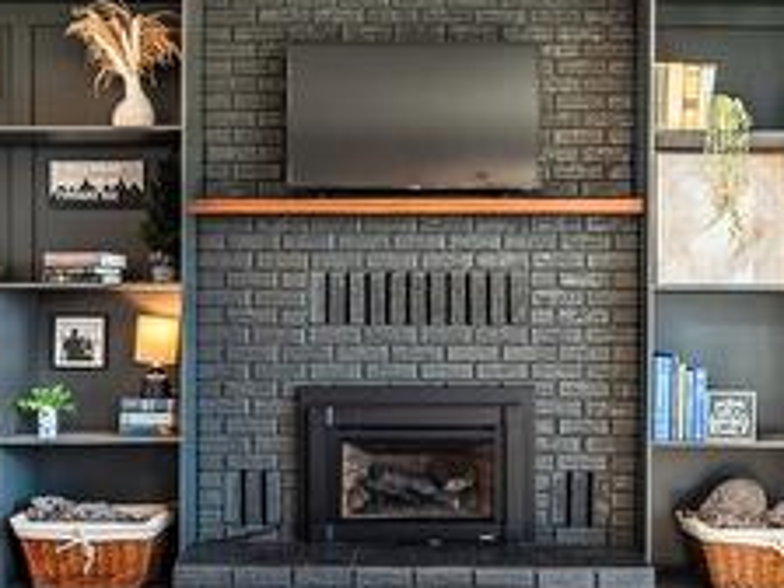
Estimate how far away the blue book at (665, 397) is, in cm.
400.8
